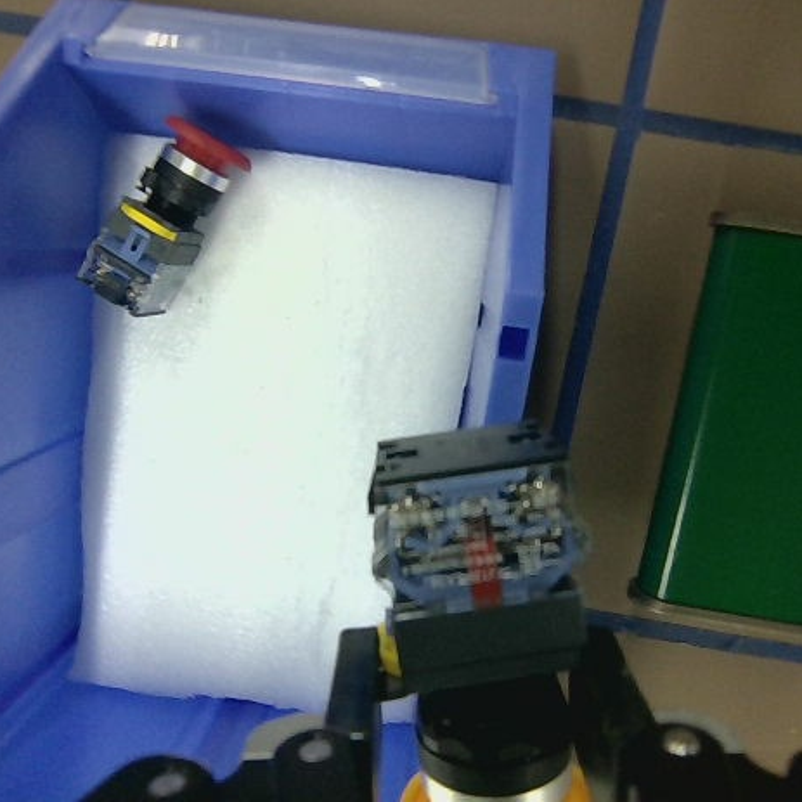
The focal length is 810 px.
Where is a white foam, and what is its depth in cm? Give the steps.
Position in the image: (314, 338)
Endpoints: (232, 696), (308, 159)
Span in pixels = sqrt((308 - 232)**2 + (696 - 159)**2) = 542 px
True span ~ 25.5 cm
Distance from the camera = focal length * true span / span in pixels = 810 * 25.5 / 542 = 38.1 cm
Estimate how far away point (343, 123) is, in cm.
32.8
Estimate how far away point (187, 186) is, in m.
0.332
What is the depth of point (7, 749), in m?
0.343
